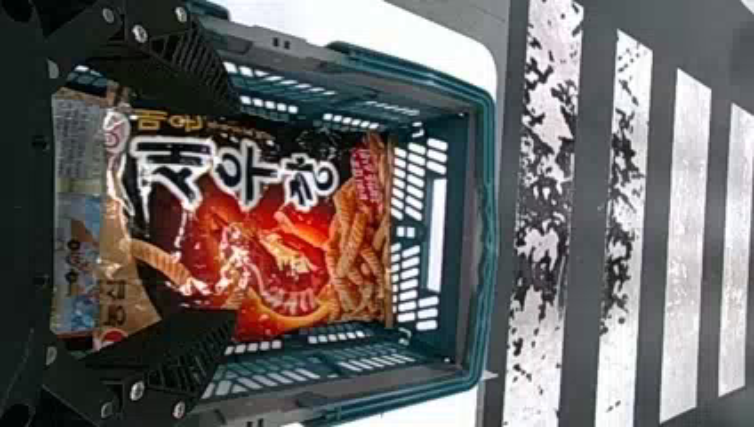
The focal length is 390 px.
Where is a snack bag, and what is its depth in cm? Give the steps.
Location: (249, 221)
Opposite edges: (105, 221), (387, 234)
Size in pixels = sqrt((387 - 105)^2 + (234 - 221)^2) = 282 px
Real size: about 19.3 cm
Distance = focal length * real size / size in pixels = 390 * 19.3 / 282 = 26.7 cm
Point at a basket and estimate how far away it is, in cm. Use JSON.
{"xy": [328, 376], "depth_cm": 24.5}
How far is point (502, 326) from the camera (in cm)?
160.9
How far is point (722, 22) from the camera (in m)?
2.821
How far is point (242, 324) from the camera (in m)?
0.263
